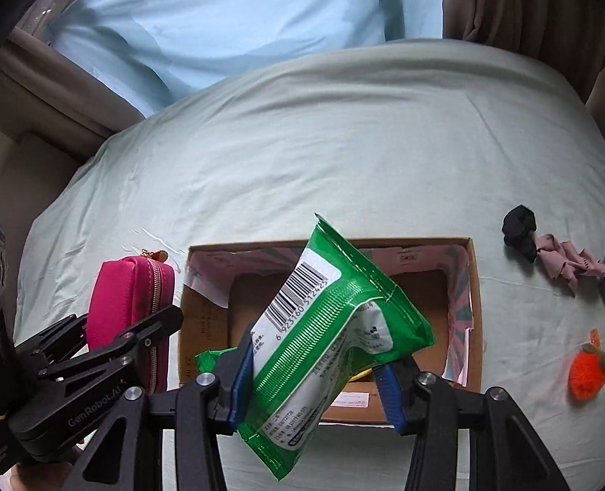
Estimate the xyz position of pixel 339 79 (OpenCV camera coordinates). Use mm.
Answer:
(66, -324, 418)

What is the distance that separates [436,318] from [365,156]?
0.25 meters

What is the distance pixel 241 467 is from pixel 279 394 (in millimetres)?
319

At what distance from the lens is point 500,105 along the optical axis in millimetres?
314

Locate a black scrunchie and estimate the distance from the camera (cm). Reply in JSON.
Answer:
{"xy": [520, 231], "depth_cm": 23.1}

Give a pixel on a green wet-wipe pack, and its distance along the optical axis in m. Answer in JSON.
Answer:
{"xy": [334, 335], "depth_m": 0.086}

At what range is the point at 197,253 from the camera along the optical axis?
286 millimetres

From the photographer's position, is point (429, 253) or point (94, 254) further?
point (94, 254)

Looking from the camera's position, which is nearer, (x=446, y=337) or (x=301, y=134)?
(x=446, y=337)

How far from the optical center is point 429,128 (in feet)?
1.12

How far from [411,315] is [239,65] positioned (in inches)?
38.45

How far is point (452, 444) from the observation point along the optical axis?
43 millimetres

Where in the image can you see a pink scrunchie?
[561, 265]

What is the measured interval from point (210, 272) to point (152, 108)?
982 millimetres

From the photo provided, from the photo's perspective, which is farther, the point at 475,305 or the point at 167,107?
the point at 167,107

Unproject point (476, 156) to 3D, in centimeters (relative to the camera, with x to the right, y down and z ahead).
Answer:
(25.9, -14.1, 30.4)

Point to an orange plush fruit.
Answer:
(588, 371)

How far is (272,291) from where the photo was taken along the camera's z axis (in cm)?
32.7

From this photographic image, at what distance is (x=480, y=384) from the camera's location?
14.8 cm

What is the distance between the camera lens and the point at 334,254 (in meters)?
0.10

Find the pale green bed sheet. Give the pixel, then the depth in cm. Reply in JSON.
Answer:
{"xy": [354, 149], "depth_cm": 36.6}

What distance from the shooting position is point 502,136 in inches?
11.76

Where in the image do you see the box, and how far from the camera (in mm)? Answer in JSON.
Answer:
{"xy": [474, 314], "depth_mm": 175}
